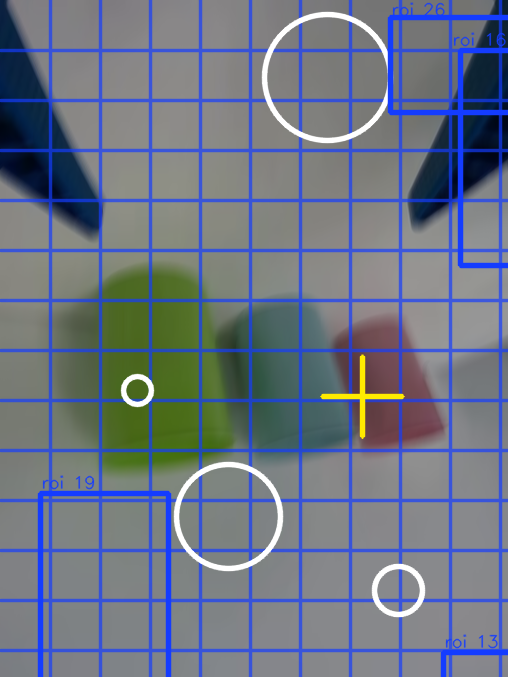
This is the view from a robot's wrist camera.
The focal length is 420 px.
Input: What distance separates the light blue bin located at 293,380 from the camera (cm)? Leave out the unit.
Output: 60.2
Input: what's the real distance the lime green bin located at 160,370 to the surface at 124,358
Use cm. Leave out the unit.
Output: 4.9
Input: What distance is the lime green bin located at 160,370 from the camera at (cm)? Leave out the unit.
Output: 46.5
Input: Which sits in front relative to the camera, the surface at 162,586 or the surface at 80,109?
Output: surface at 80,109
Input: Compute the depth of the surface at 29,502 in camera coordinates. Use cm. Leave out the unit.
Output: 46.8
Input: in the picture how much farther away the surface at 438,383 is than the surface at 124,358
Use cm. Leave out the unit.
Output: 70.6
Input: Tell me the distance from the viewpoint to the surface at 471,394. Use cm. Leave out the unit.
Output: 128.4
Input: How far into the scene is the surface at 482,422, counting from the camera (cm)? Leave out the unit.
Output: 123.8
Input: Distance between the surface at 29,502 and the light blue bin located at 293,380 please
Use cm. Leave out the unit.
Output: 36.2
